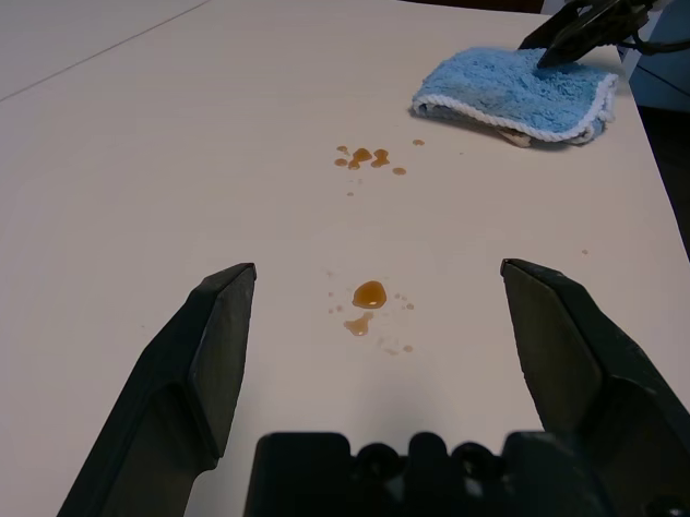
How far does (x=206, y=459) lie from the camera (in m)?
0.088

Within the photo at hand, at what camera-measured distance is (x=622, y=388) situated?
0.242ft

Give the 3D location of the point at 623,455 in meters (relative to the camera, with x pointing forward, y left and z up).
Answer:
(0.075, -0.049, -0.035)

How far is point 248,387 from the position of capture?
0.203 metres

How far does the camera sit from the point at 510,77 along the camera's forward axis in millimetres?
405

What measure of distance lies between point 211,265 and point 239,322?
15.9cm

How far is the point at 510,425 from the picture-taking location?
0.641 ft

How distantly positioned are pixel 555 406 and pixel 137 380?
84mm

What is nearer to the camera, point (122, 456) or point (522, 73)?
point (122, 456)

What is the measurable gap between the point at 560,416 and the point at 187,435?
0.076 meters

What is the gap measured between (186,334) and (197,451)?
24 mm

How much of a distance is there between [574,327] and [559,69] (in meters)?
0.415

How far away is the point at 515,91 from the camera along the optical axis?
392 mm

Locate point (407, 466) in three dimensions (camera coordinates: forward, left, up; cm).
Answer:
(5.8, -0.8, -2.8)

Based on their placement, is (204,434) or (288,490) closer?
(288,490)

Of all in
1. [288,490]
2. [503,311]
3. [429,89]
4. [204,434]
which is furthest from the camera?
[429,89]

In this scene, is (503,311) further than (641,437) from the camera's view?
Yes

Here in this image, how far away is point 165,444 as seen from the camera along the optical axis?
0.077 m

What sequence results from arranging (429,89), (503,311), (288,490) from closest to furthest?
(288,490)
(503,311)
(429,89)

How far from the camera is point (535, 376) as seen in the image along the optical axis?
101mm

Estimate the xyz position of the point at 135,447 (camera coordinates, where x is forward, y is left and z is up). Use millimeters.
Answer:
(68, 33, -30)

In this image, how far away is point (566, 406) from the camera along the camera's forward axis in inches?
3.41
